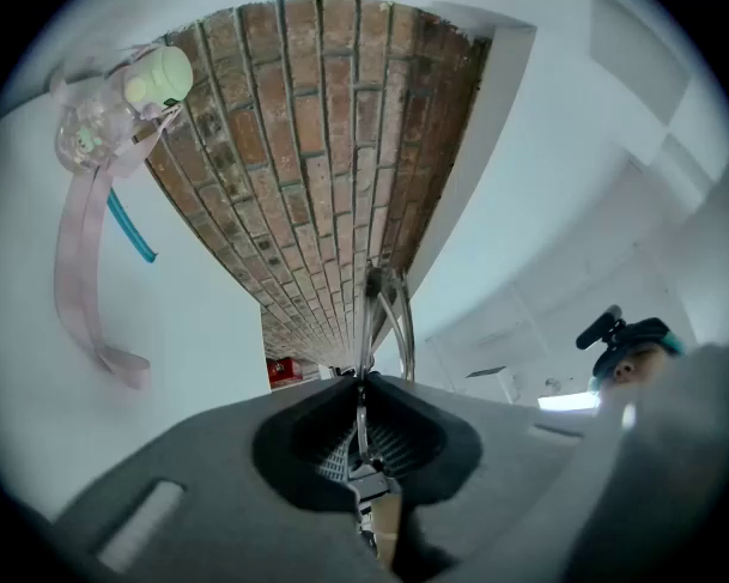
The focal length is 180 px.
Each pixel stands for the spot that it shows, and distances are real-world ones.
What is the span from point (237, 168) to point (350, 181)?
26.2cm

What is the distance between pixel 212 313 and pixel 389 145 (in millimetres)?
600

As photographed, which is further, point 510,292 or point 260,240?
point 510,292

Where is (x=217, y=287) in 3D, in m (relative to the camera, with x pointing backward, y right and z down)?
(-0.418, -0.406, -0.009)

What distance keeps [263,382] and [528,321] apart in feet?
9.05

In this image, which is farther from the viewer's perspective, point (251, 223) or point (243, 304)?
point (243, 304)

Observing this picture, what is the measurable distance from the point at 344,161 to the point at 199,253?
423mm

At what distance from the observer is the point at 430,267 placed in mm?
714

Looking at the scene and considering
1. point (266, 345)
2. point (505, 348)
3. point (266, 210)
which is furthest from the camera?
point (505, 348)

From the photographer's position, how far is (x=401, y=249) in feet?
2.61

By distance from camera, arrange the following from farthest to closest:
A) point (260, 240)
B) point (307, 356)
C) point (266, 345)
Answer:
point (307, 356), point (266, 345), point (260, 240)

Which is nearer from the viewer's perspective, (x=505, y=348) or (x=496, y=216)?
(x=496, y=216)

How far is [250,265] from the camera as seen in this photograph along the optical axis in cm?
51.6

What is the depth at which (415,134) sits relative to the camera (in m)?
0.35

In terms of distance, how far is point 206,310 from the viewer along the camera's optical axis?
0.35m

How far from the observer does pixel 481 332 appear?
8.586ft

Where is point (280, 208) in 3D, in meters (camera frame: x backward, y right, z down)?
(-0.405, -0.209, -0.207)

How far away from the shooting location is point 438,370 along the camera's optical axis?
11.331ft

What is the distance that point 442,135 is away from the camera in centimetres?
36.9

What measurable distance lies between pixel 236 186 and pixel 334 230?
0.987 feet

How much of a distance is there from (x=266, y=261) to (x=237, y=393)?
15.55 inches

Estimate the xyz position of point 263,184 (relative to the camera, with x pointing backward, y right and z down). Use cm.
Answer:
(-33.6, -22.3, -23.7)

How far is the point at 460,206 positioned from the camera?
1.469 feet
